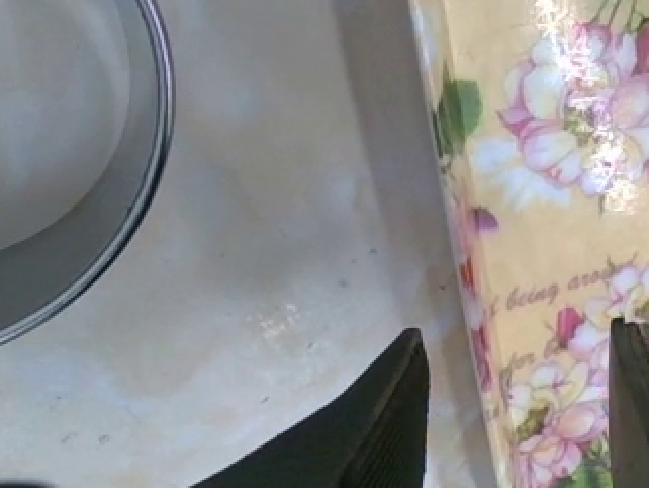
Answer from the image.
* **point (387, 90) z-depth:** 16 cm.
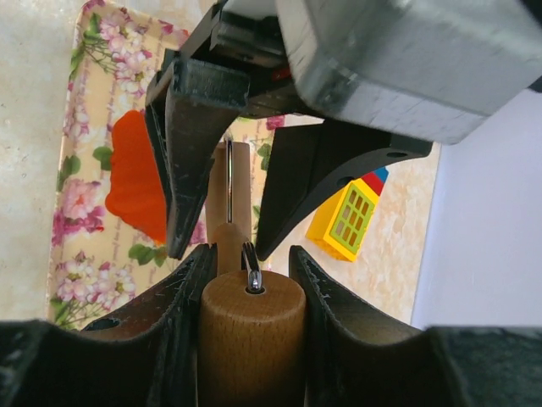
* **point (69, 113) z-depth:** 28 cm.
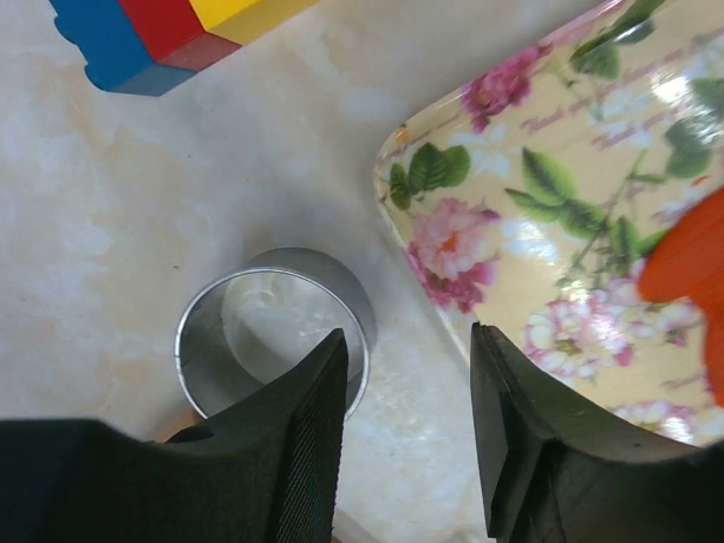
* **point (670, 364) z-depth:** 19 cm.
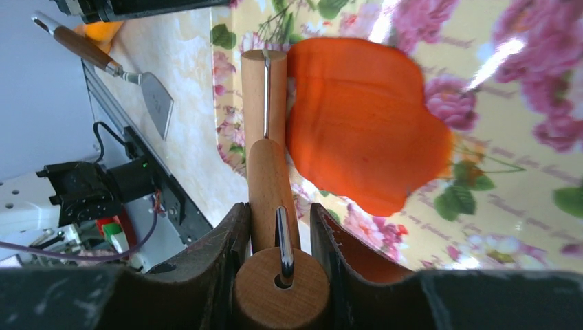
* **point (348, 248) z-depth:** 8 cm.
